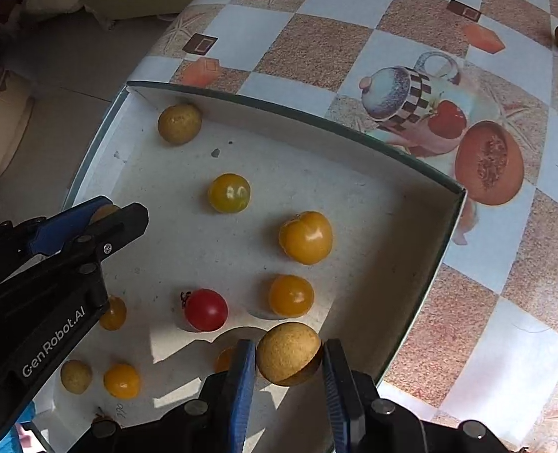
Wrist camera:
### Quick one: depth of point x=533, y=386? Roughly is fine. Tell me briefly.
It's about 4 in away.

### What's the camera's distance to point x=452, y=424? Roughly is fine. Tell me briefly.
It's roughly 5 in from the lens.

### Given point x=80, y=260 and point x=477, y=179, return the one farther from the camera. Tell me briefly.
Point x=477, y=179 is the farther one.

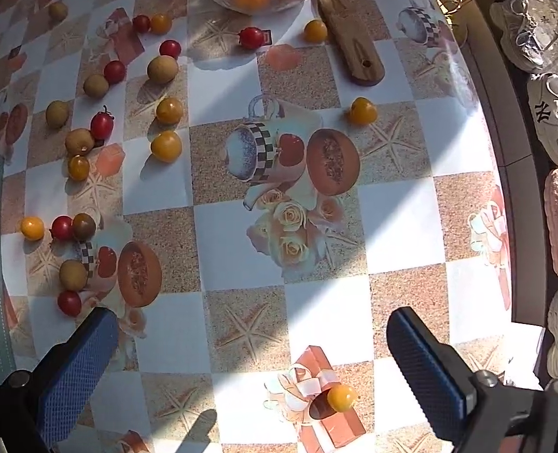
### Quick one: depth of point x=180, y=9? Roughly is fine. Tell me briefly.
It's about 10 in away.

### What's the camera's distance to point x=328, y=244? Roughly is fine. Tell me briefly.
It's roughly 9 in from the lens.

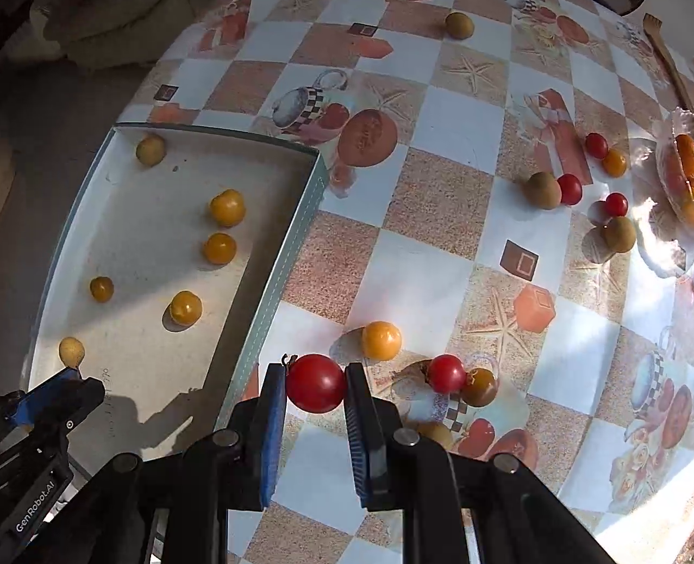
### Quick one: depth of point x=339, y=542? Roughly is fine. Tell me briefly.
It's about 7 in away.

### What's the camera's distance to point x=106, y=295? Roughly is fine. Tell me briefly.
It's roughly 8 in from the lens.

